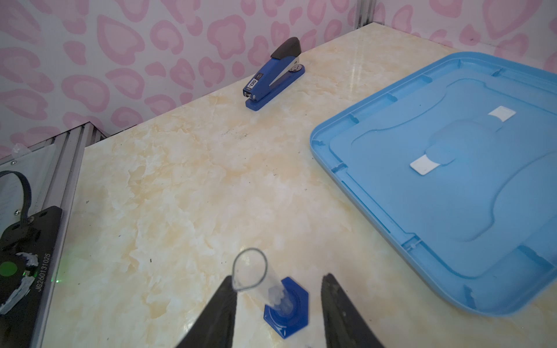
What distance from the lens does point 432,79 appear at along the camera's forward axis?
318 mm

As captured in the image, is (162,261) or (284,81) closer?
(162,261)

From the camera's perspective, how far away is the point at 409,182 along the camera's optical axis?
0.731ft

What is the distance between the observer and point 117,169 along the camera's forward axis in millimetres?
326

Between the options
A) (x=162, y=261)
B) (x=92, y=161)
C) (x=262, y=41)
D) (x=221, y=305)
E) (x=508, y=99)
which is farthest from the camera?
(x=262, y=41)

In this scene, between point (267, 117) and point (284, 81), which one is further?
point (284, 81)

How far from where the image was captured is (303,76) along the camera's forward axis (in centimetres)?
39.9

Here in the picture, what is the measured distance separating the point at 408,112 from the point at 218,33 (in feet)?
1.34

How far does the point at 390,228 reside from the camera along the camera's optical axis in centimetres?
19.6

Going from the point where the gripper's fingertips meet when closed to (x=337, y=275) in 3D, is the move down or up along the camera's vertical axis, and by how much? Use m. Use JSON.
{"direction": "down", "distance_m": 0.040}

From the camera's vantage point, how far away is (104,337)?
189 millimetres

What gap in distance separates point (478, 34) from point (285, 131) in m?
0.41

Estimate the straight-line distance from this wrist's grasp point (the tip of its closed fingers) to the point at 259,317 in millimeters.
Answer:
111

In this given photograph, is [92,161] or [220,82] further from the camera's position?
[220,82]

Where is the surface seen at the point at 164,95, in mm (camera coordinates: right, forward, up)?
(-266, 459, 175)

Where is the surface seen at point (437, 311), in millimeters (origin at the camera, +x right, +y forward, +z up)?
(132, 160, -105)

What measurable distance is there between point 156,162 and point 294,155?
226 millimetres

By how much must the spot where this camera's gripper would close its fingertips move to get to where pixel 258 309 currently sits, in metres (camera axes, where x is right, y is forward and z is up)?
(-0.016, 0.087, -0.067)

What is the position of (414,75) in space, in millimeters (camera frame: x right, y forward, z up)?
(226, 319, 152)

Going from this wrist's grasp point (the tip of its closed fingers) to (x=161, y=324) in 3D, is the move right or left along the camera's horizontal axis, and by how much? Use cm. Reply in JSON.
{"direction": "left", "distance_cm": 11.0}

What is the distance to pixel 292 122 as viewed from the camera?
32.3 centimetres

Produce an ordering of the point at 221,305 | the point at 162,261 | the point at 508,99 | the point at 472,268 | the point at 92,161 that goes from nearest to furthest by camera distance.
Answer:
1. the point at 221,305
2. the point at 472,268
3. the point at 162,261
4. the point at 508,99
5. the point at 92,161

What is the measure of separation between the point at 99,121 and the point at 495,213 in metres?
0.67

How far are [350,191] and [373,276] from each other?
0.08 meters

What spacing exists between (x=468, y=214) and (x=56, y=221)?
506mm

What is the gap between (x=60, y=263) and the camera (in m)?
0.24

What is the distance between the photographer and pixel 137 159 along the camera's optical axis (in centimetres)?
33.2
